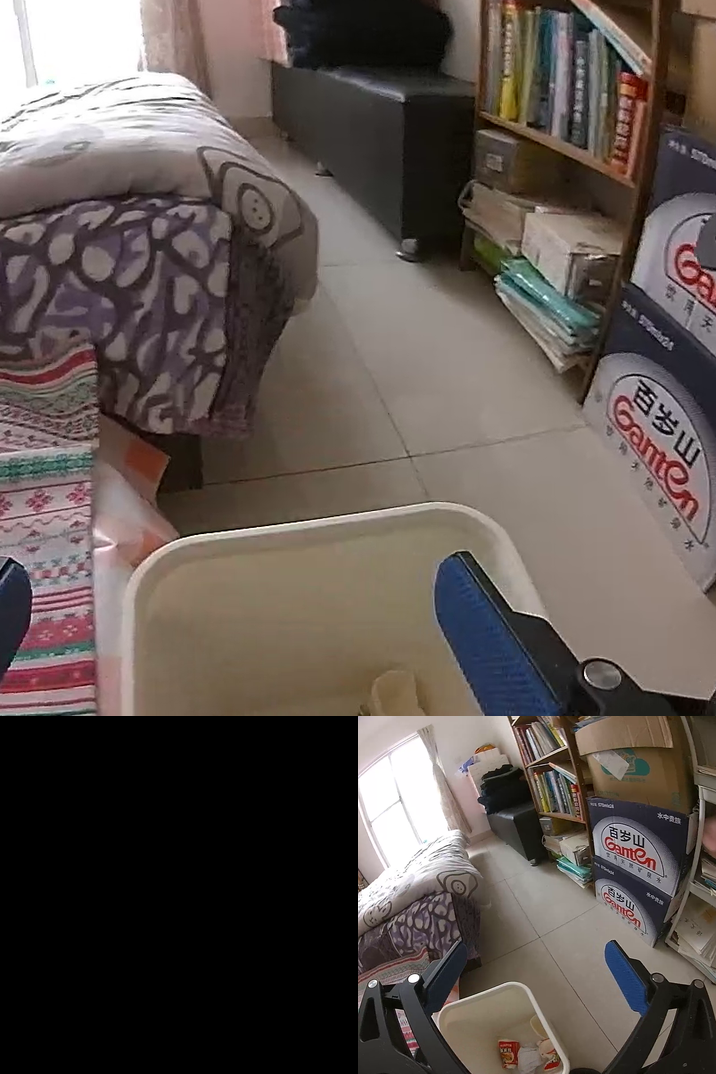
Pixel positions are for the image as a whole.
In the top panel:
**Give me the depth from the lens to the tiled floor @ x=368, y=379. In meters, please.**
Approximately 0.89 m.

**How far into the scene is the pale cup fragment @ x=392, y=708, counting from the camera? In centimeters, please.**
Approximately 40 cm.

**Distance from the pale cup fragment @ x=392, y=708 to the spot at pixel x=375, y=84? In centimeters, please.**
Approximately 122 cm.

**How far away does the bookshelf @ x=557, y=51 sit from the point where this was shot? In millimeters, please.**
Approximately 833 mm.

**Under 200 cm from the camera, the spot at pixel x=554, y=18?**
Yes.

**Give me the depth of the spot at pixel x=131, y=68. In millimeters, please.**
Approximately 2098 mm.

